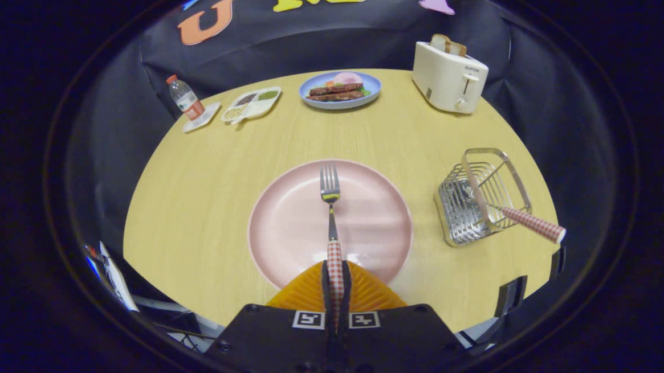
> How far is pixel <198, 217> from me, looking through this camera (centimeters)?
25.6 centimetres.
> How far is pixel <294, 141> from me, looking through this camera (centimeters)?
33.1 centimetres.
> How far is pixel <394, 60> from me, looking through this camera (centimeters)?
52.3 centimetres.
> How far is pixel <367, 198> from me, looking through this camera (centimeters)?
24.1 centimetres.
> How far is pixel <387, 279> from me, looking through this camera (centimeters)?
16.8 centimetres.
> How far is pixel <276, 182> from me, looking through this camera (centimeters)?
24.9 centimetres.
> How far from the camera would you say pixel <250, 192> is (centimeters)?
27.5 centimetres.
